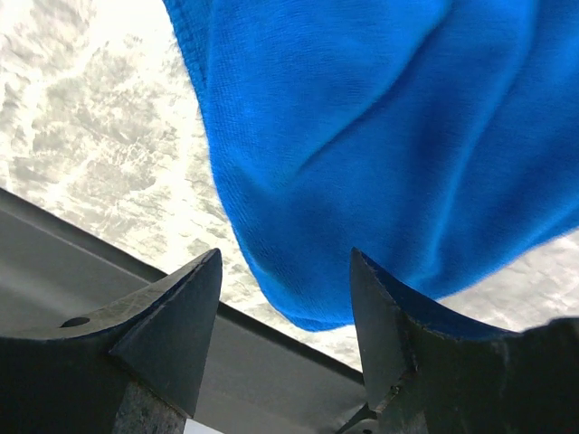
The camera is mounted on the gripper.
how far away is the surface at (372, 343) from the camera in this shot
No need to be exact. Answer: About 10 centimeters.
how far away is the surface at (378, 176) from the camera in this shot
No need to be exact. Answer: About 15 centimeters.
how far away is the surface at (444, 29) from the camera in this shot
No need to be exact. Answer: About 11 centimeters.
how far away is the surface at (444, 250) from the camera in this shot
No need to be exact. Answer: About 16 centimeters.
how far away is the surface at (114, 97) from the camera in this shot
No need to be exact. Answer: About 15 centimeters.
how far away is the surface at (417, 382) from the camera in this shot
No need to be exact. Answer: About 6 centimeters.
